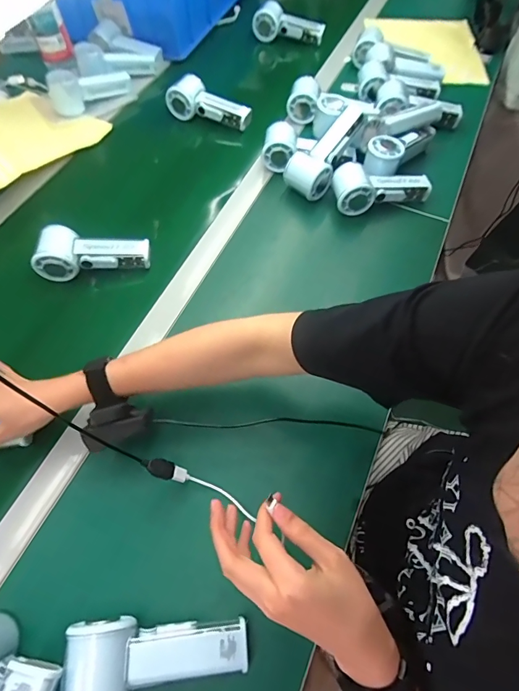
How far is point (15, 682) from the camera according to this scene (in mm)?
302

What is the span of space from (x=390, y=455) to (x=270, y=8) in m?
0.947

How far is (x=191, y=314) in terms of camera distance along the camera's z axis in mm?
568

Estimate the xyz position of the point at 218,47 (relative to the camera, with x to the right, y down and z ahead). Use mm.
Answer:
(-105, -764, 1026)

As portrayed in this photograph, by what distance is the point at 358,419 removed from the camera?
476 mm

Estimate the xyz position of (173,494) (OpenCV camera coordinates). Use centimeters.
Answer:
(-9.6, 16.8, 45.1)

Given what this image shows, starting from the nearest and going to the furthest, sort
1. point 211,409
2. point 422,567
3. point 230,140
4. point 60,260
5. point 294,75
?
point 422,567
point 211,409
point 60,260
point 230,140
point 294,75

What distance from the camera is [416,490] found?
51.4 centimetres

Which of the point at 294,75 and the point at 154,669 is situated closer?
the point at 154,669

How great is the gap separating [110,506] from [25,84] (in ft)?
2.911

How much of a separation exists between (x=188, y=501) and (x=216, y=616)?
0.116m

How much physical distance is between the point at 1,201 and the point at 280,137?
18.41 inches

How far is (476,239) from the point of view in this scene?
1.246 meters

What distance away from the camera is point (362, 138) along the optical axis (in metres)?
0.673

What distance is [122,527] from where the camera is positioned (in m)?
0.431

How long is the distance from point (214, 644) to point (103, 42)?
1061 millimetres

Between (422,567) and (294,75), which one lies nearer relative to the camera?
(422,567)

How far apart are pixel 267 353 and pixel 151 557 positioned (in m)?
0.252

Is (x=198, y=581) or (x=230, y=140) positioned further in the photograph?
(x=230, y=140)

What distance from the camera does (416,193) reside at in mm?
655

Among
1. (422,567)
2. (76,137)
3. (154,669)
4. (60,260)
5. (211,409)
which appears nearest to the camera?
(154,669)

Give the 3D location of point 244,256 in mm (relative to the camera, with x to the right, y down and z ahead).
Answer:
(-22, -128, 577)

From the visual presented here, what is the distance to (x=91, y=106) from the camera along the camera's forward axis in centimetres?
79.9
